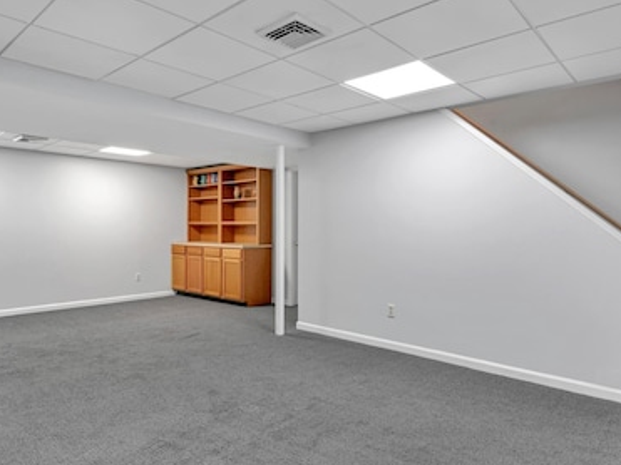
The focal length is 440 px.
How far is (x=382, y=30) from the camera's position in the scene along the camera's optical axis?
8.59 ft

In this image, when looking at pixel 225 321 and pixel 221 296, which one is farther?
pixel 221 296

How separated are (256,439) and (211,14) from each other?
2.40 meters

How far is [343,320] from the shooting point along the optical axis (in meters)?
5.07

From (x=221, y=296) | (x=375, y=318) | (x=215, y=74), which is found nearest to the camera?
(x=215, y=74)

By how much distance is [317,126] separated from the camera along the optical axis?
16.3 ft

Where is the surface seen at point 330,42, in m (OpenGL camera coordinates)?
(0.11, 1.17, -2.74)

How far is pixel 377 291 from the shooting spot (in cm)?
478

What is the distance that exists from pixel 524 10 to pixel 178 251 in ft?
22.6

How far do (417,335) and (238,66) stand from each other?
3.03 m

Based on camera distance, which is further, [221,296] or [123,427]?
[221,296]

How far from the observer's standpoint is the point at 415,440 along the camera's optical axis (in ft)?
8.68

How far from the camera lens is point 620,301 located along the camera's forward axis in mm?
3517

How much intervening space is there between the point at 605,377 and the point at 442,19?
9.52 feet

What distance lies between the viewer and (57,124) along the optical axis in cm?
393

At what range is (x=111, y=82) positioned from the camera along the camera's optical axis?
3.37 metres

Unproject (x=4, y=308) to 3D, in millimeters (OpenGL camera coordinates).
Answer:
(-4428, -1098, -5995)

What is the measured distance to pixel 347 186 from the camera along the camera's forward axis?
16.4 feet

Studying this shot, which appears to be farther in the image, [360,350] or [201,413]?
[360,350]

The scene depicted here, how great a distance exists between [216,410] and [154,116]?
8.09 feet

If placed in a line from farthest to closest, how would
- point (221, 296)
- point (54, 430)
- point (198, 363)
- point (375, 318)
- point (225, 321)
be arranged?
point (221, 296) → point (225, 321) → point (375, 318) → point (198, 363) → point (54, 430)

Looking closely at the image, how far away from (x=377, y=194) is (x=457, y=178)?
838 mm

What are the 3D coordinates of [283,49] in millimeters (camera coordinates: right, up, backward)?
(-186, 1168, -2817)
